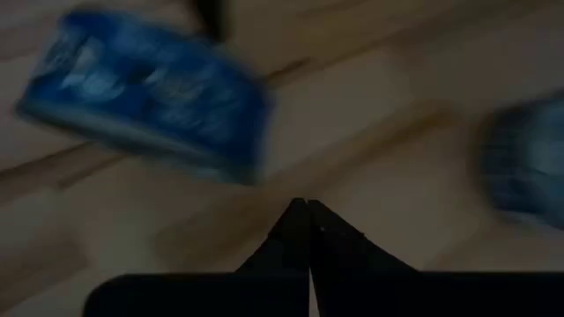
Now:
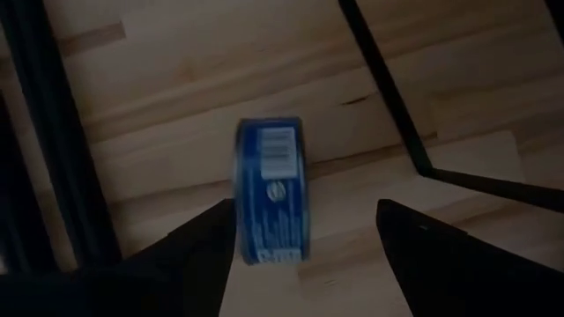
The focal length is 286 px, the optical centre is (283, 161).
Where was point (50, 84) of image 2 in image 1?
out of view
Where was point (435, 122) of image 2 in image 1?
[275, 49]
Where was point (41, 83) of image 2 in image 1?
out of view
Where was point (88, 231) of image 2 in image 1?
out of view
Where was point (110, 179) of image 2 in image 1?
out of view
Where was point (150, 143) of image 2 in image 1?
out of view
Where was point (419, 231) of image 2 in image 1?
on the gripper
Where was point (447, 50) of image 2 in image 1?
out of view
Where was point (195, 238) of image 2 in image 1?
on the gripper
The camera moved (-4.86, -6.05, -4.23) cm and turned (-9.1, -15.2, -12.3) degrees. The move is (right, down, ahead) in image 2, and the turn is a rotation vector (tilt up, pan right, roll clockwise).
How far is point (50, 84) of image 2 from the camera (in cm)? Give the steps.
Match in image 1: out of view, so can't triangulate
Estimated depth ≈ 20.3 cm
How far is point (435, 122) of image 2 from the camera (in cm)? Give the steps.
Match in image 1: (275, 49)
Lens distortion: small
Corrected for the turn = (275, 49) rotated by (9.1, 15.2, 12.3) degrees = (387, -4)
Parallax in y = -4 − 122 = -126 px
Pixels from centre = -4 − 161 = -165 px
Depth = (focal length × move down − pixels from centre × move ahead) / parallax = (286 × (-6.05) − (-165) × (-4.23)) / (-126) = (-1730.3 − 697.95) / (-126) = -2428.25 / (-126) = 19.3 cm
